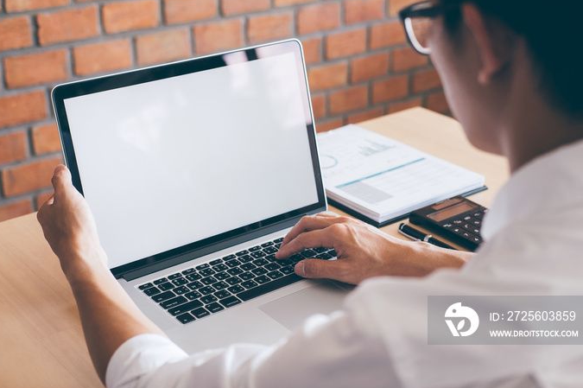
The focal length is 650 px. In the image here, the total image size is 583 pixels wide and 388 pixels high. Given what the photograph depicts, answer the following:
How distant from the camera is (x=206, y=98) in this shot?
100 cm

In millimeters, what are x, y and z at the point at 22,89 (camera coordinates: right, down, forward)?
(-668, -259, 1620)

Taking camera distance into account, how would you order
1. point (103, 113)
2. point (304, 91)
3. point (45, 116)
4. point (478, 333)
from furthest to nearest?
point (45, 116) > point (304, 91) > point (103, 113) > point (478, 333)

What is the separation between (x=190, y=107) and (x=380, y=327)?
1.96 feet

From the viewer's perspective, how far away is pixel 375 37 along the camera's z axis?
7.20 feet

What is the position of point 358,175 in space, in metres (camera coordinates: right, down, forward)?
(0.13, -0.03, 1.23)

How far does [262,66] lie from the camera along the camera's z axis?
105cm

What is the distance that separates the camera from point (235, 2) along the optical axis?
1859 millimetres

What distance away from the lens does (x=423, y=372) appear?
48cm

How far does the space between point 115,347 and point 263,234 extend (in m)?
0.41

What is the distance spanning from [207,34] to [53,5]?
0.43 m

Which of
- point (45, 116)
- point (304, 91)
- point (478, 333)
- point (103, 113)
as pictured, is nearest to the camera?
point (478, 333)

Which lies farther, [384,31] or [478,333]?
[384,31]

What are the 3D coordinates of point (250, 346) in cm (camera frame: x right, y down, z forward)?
(-4, 14, 62)

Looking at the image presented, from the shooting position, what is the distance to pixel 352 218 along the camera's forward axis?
1083mm

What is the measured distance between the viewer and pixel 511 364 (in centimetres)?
47

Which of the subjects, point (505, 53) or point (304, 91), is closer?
point (505, 53)

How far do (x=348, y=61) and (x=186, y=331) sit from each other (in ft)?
4.94

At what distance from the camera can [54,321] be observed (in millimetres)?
864

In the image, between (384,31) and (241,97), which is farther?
(384,31)

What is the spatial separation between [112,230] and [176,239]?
0.32 feet

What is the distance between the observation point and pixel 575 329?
518 mm

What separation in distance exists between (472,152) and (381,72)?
0.94m
